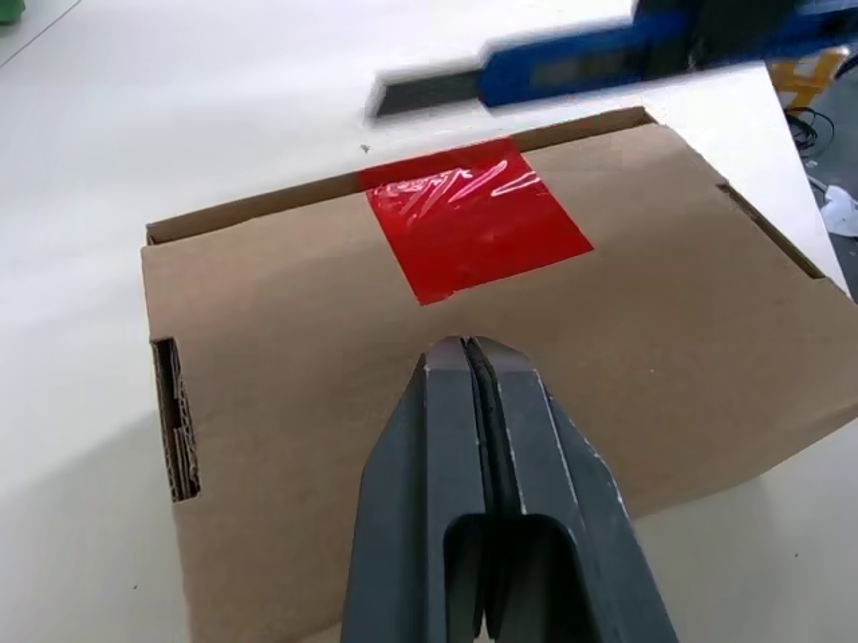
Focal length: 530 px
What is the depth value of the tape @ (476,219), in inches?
It's about 5.4in away.

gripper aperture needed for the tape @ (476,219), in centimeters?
That'd be about 4.7cm.

